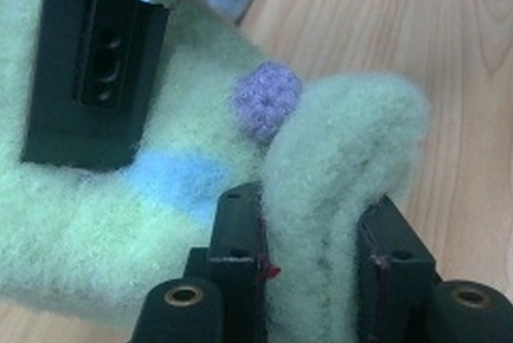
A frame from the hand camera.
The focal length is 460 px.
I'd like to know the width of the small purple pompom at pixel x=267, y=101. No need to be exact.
approx. 1 cm

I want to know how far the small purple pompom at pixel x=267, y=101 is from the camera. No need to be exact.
approx. 9 cm

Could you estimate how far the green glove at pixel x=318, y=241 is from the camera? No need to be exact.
approx. 8 cm

